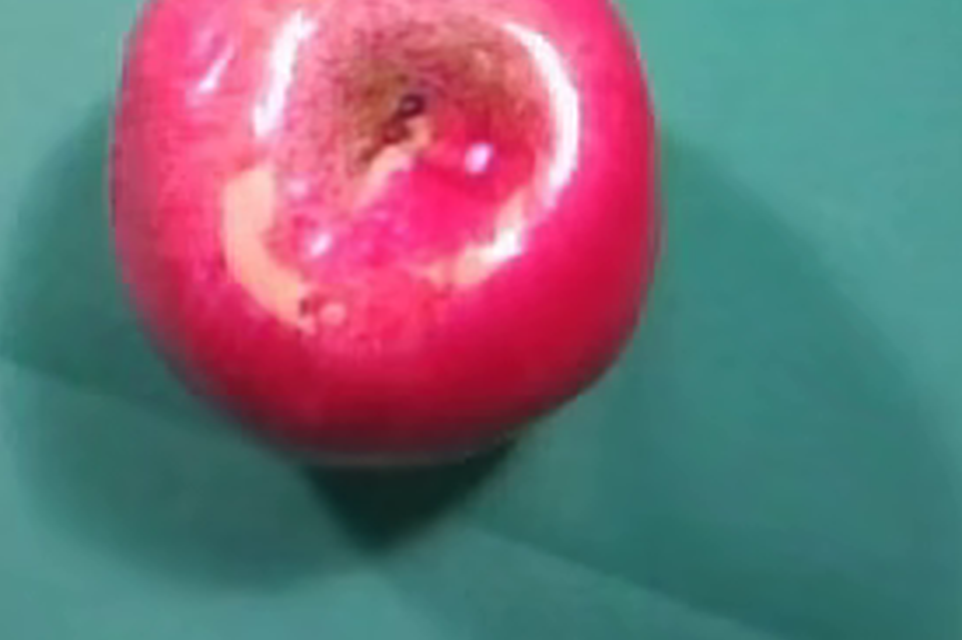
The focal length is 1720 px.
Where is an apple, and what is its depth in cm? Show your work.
Position in the image: (383, 152)
Opposite edges: (110, 167), (655, 167)
Span in the image = 655 - 110 = 545 px
Real span: about 6.9 cm
Distance from the camera = focal length * real span / span in the image = 1720 * 6.9 / 545 = 21.8 cm
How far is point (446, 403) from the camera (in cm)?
20.9
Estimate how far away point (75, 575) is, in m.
0.260
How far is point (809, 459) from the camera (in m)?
0.269
